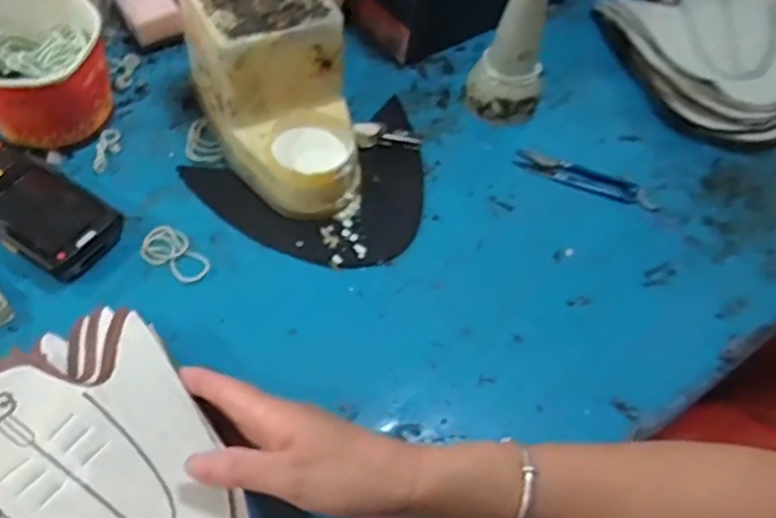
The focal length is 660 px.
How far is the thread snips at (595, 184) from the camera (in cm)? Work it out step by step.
Edges: (514, 161), (657, 206)
True span ≈ 12.8 cm
Apparent span = √((657 − 514)² + (206 − 161)²) = 150 px
Distance from the camera = focal length × true span / apparent span = 660 × 12.8 / 150 = 56.3 cm
